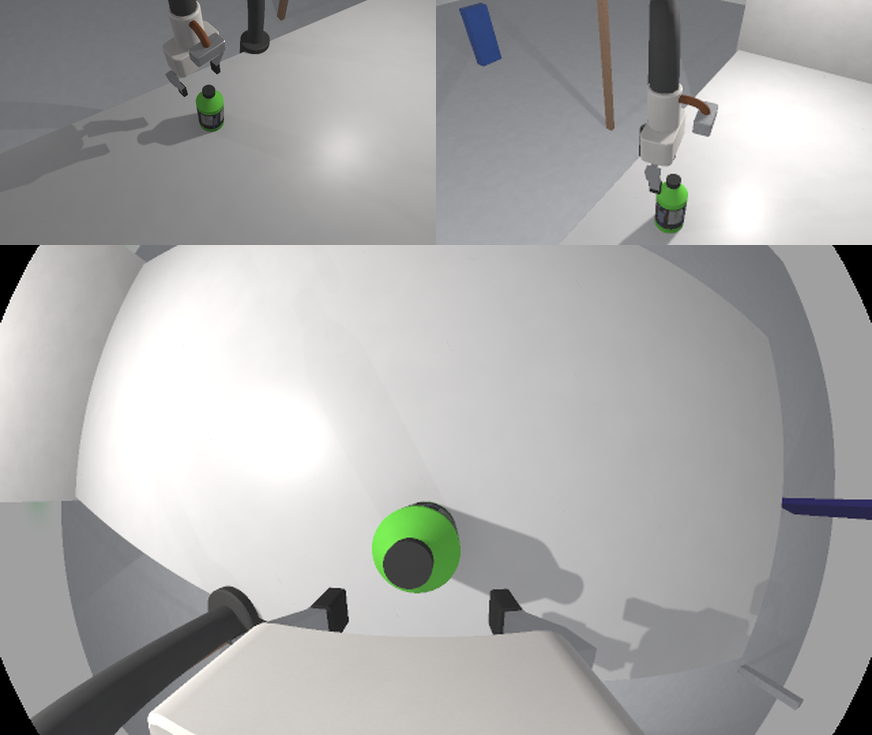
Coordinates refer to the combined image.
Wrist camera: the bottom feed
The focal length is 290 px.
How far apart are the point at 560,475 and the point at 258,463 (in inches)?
14.15

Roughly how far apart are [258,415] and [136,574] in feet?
7.298

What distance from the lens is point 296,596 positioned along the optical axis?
312mm

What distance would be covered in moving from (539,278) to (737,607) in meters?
0.634

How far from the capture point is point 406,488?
306 mm

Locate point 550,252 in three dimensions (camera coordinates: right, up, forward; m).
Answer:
(0.165, 0.344, 0.298)

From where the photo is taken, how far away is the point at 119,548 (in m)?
1.226

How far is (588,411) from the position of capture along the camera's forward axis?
0.976 ft

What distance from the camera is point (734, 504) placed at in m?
0.285

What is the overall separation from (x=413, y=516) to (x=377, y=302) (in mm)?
282

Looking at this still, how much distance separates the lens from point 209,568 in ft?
1.046

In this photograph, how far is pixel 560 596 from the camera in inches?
11.77

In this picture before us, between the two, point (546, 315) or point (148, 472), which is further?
point (148, 472)

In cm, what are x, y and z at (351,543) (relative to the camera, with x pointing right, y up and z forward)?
(-9.3, -6.0, 30.9)

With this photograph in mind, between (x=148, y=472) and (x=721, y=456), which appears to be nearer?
(x=721, y=456)

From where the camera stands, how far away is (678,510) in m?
0.291

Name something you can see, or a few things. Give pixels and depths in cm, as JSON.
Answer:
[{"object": "bottle", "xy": [412, 554], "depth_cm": 16.8}]
